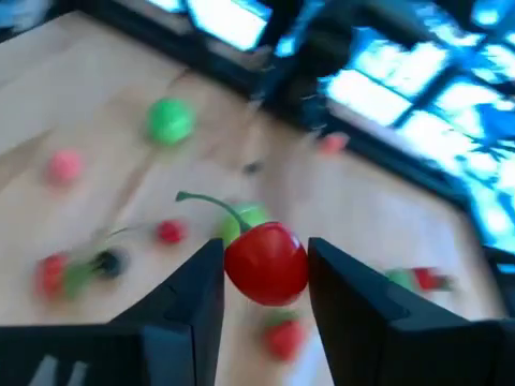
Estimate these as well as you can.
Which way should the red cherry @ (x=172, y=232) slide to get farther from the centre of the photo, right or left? left
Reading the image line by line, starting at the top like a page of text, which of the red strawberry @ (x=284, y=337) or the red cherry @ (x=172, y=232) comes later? the red strawberry
